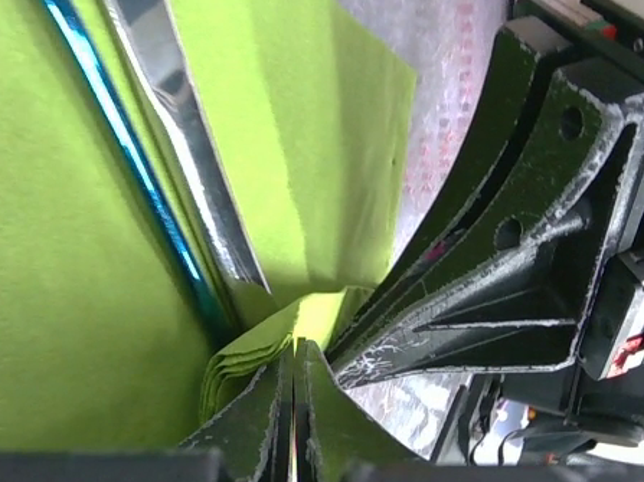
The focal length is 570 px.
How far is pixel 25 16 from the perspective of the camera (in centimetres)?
8.6

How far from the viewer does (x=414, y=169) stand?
256 millimetres

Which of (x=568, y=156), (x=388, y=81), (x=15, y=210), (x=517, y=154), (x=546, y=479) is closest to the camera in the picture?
(x=546, y=479)

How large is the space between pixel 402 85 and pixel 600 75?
4.07 inches

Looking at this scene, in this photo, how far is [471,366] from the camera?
19.6 centimetres

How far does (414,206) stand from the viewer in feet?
0.86

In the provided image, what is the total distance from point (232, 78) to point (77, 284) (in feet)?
0.20

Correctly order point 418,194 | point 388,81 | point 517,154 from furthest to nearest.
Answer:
point 418,194
point 388,81
point 517,154

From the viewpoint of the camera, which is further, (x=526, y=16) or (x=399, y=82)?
(x=399, y=82)

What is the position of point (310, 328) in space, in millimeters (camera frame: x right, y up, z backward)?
(-3, -25, -160)

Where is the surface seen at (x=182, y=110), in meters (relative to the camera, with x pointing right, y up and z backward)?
(-0.028, 0.026, -0.115)

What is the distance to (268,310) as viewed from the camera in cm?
15.2

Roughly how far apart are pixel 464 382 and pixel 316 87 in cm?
34.1

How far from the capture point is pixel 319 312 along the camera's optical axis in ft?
0.55

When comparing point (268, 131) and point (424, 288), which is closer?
point (268, 131)

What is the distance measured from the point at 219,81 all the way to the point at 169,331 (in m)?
0.06

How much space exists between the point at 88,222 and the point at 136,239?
0.040ft

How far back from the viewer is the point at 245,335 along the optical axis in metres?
0.14

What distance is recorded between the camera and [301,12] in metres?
0.15

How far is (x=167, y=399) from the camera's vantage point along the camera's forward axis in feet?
0.40

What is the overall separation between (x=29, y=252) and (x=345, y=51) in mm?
121

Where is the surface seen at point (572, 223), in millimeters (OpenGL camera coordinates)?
(64, 4, -147)

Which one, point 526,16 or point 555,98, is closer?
point 555,98
